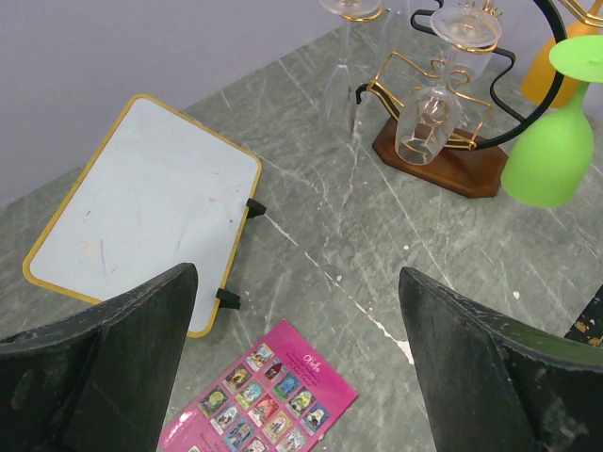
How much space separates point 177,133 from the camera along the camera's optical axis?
1.750 feet

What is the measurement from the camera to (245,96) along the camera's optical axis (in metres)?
0.725

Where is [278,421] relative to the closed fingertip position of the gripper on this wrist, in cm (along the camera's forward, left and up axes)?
(26.8, 2.6, -20.1)

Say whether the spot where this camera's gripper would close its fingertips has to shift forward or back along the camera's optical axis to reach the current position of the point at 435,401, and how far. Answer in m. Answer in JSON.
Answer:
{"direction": "back", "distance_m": 0.041}

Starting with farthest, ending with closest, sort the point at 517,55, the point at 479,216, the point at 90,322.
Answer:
the point at 517,55
the point at 479,216
the point at 90,322

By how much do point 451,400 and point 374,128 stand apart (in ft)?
2.064

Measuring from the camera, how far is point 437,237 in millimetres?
551

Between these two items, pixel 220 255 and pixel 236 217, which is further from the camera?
pixel 236 217

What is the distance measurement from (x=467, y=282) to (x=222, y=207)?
1.181 ft

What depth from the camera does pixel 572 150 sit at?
38.1 cm

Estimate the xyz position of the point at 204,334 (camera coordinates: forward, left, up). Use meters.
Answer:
(0.447, 0.116, -0.129)

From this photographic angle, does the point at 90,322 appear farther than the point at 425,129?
No

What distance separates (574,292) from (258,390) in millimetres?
445

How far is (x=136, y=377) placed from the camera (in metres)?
0.097

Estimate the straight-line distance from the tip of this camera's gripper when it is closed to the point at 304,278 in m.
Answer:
0.372

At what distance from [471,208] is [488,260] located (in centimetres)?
9.2

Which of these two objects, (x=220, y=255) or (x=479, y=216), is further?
(x=479, y=216)

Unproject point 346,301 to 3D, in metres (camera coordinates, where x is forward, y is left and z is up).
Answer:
(0.499, -0.062, -0.099)

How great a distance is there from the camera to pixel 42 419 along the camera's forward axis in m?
0.065

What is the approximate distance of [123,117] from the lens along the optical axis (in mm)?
496

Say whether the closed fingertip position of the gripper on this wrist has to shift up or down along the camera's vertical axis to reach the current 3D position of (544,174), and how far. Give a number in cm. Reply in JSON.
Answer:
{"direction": "up", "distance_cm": 7.9}

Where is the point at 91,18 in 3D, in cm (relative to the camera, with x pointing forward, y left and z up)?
(50.5, 28.9, 29.1)

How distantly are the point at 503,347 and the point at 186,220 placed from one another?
1.509 feet

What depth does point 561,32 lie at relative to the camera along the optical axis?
409 mm

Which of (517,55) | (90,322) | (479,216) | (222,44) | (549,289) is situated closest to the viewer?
(90,322)

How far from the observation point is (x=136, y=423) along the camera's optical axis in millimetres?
97

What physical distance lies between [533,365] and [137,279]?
1.421ft
